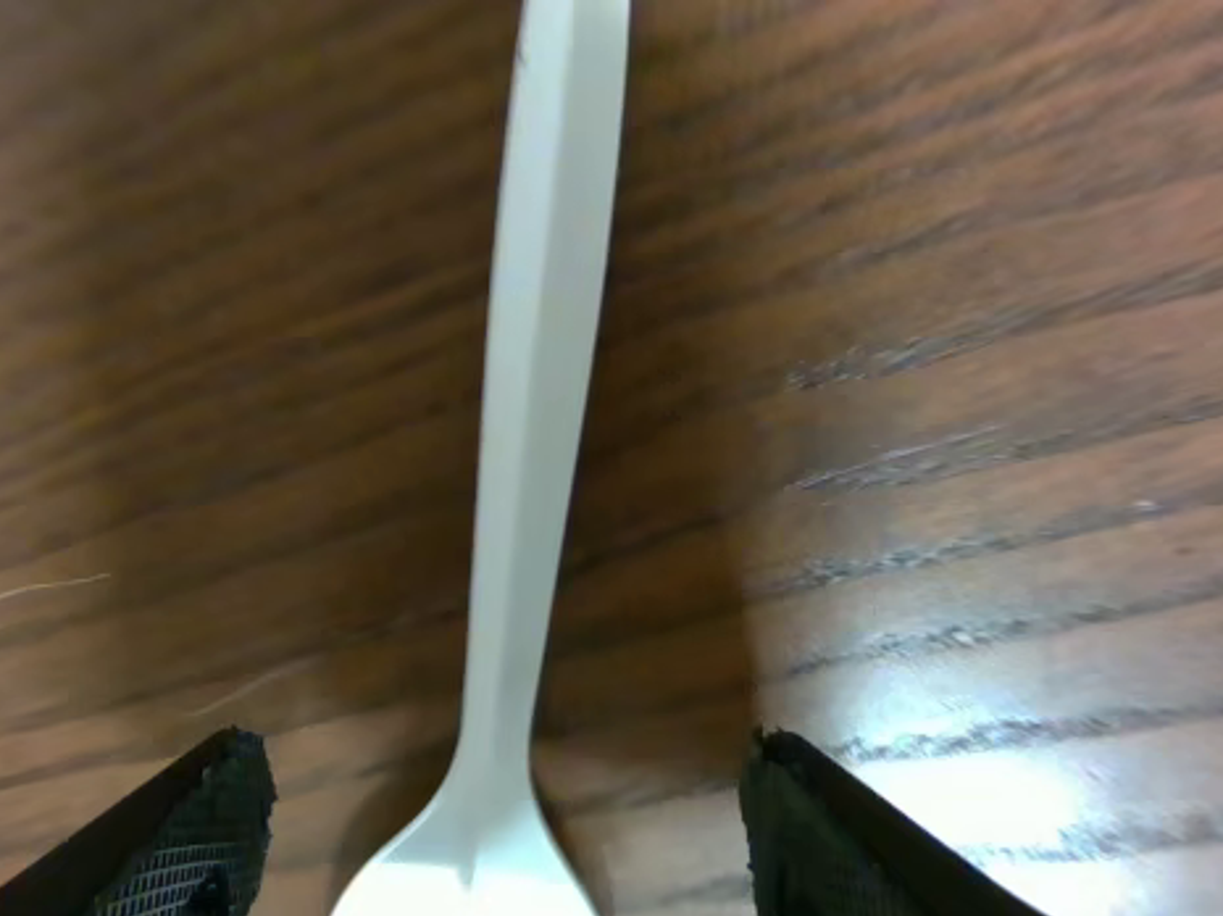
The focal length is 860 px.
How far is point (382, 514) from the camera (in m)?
0.099
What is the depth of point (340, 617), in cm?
10.2
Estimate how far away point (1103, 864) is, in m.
0.095
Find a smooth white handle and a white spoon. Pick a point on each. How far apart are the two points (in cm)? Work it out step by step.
Smooth white handle: pixel (537, 346), depth: about 8.9 cm
White spoon: pixel (469, 883), depth: about 10.3 cm
Difference in the image plane: about 6.3 cm
Depth difference = 10.3 - 8.9 = 1.4 cm
Total distance = sqrt(difference in the image plane^2 + depth difference^2) = sqrt(6.3^2 + 1.4^2) = 6.5 cm
